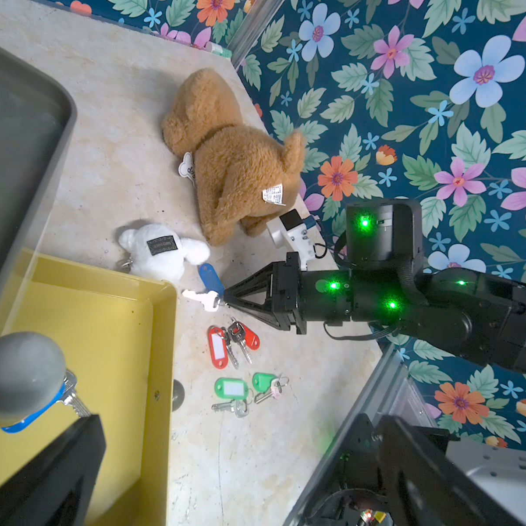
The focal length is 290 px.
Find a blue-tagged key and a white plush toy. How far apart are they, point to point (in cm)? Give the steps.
Blue-tagged key: pixel (210, 278), depth ≈ 40.4 cm
White plush toy: pixel (157, 249), depth ≈ 32.9 cm
Difference in the image plane ≈ 6.1 cm
Depth difference = 40.4 − 32.9 = 7.5 cm
Total distance = √(difference in the image plane² + depth difference²) = √(6.1² + 7.5²) = 9.7 cm
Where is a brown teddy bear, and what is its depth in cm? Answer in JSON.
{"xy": [242, 163], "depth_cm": 37.0}
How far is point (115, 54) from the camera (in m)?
0.46
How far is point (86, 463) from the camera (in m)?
0.08
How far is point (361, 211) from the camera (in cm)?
29.0
